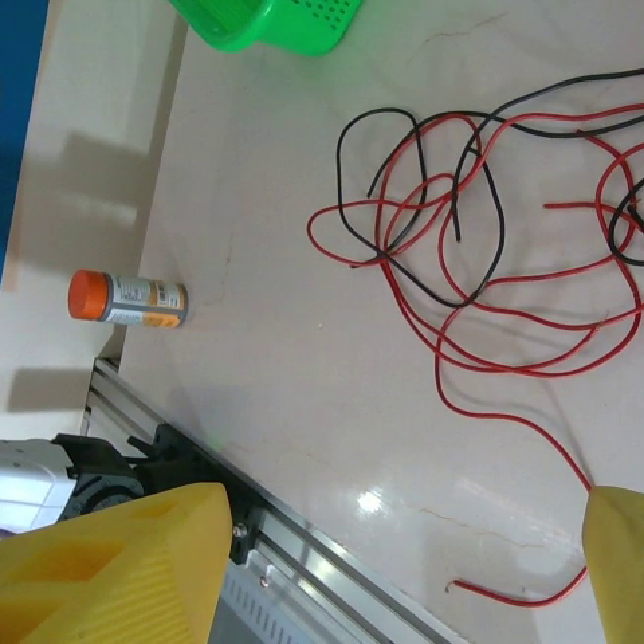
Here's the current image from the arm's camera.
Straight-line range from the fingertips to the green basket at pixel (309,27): 44.5 cm.
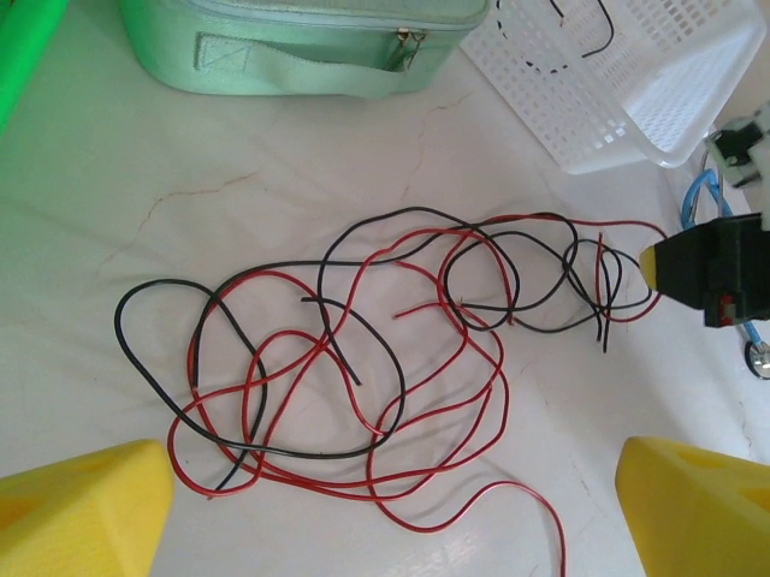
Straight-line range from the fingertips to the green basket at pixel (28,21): 25.0 cm.
